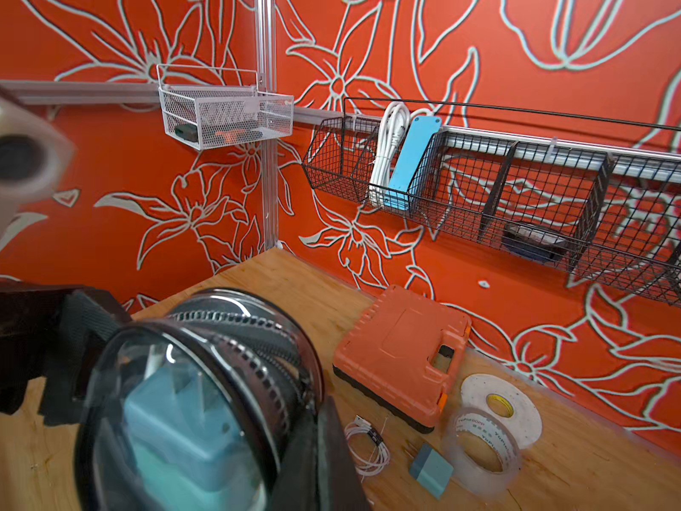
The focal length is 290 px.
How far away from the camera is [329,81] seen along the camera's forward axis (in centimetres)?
65.1

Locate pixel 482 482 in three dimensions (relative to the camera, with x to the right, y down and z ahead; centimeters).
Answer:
(18.9, 28.5, 40.8)

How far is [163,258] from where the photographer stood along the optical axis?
683mm

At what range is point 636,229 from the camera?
446 mm

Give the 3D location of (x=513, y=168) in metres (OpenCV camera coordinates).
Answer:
(0.292, -0.138, 0.508)

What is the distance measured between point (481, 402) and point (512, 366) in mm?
162

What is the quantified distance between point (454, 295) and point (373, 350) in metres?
0.246

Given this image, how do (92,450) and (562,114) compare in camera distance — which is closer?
(92,450)

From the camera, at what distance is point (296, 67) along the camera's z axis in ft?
2.253

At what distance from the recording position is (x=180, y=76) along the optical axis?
0.575 meters

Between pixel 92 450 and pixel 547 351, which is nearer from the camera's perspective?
pixel 92 450

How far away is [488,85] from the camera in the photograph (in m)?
0.488

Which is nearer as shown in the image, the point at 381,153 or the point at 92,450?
the point at 92,450

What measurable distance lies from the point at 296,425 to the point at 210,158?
0.749 m

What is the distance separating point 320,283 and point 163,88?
21.50 inches

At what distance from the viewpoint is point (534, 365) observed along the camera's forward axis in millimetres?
610

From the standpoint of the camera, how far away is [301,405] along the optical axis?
0.088 meters
